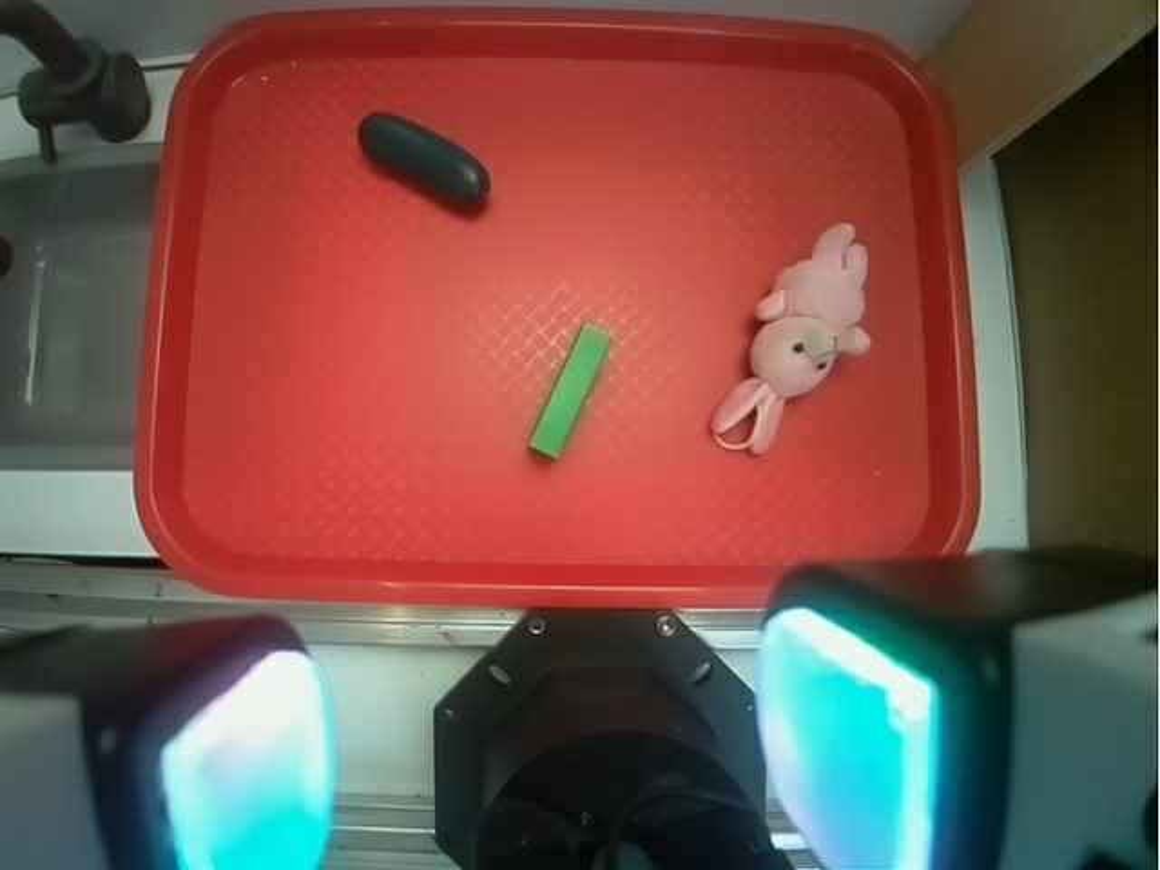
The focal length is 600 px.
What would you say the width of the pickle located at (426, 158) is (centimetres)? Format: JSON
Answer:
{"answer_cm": 2.6}
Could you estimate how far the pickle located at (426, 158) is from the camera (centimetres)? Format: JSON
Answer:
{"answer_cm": 28.5}
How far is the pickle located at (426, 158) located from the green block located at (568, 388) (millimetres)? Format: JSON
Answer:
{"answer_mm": 132}
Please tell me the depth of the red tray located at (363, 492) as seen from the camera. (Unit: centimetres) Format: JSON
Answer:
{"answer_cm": 29.2}
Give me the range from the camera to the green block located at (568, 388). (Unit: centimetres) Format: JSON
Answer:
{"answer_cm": 27.4}
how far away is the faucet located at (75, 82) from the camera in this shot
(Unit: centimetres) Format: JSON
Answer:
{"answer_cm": 27.1}
